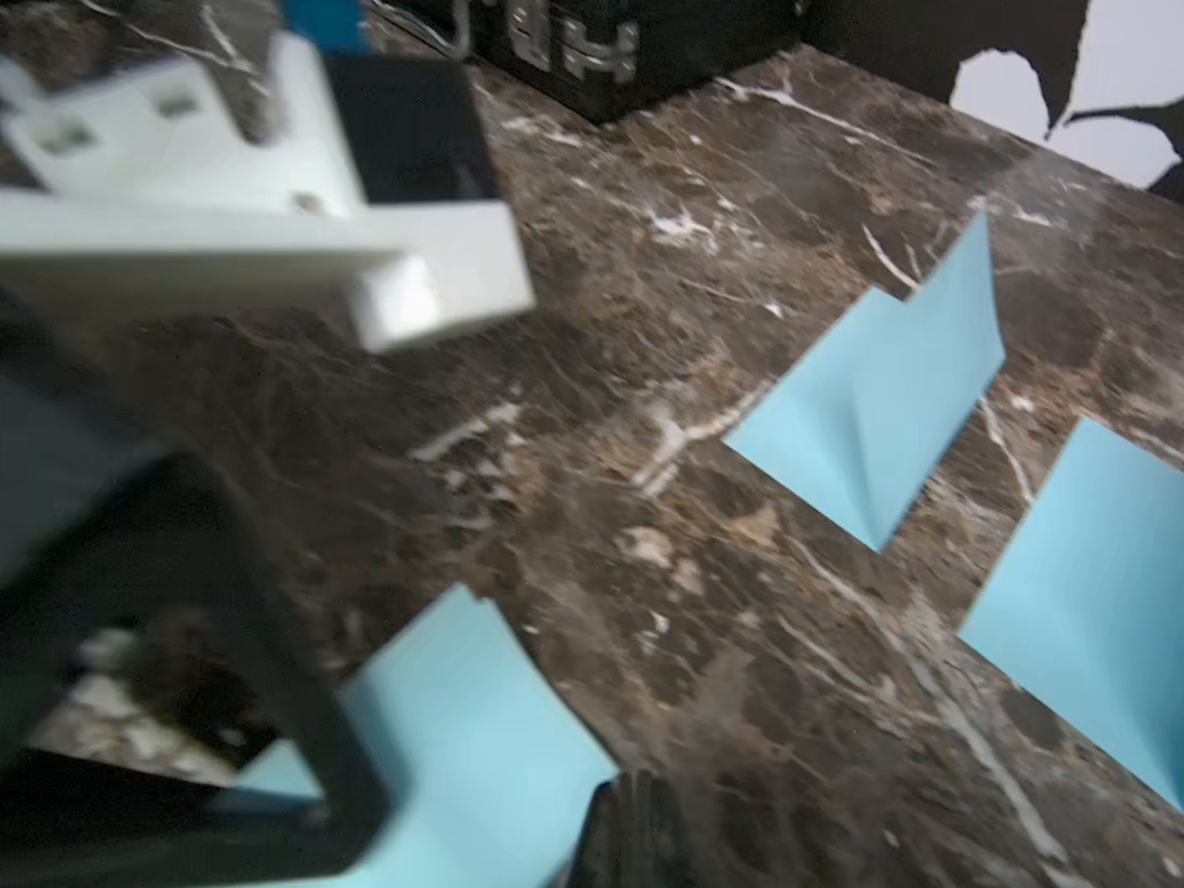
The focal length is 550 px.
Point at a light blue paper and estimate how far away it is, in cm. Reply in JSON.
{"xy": [893, 412], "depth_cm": 16.3}
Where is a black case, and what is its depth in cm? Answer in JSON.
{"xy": [625, 42], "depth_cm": 27.9}
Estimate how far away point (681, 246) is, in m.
0.251
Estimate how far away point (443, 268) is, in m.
0.097
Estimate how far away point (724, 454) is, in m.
0.189
